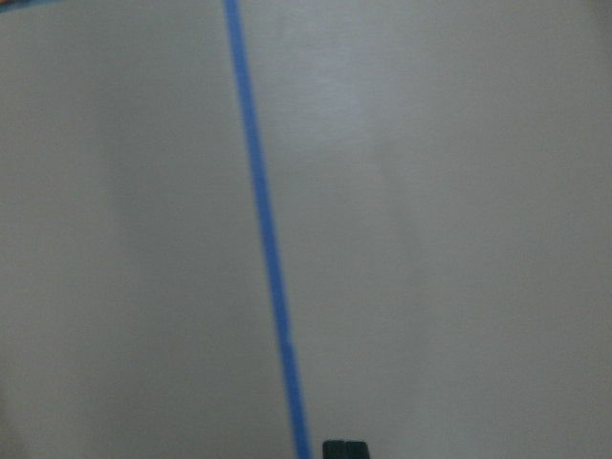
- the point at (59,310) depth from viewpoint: 29.2 cm
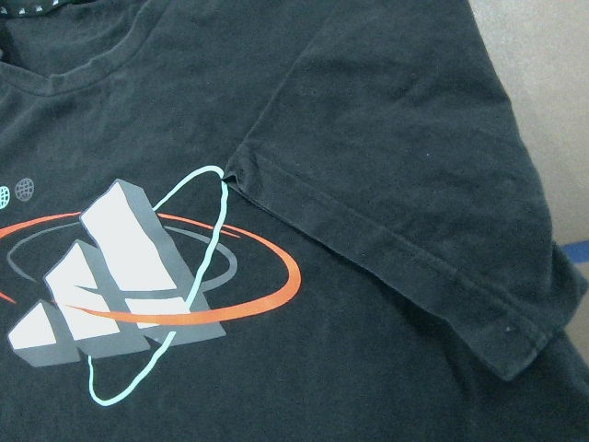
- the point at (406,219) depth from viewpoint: 21.2 cm
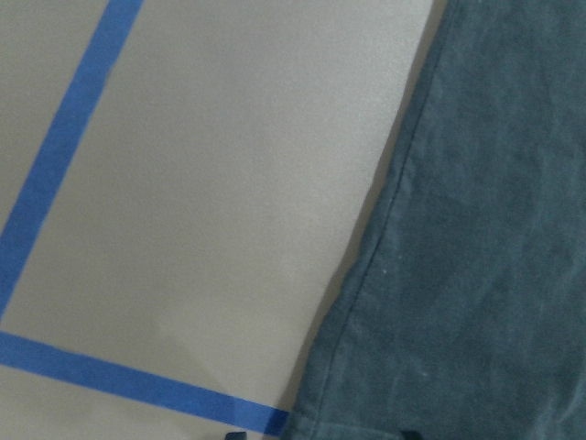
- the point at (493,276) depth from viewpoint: 18.4 cm
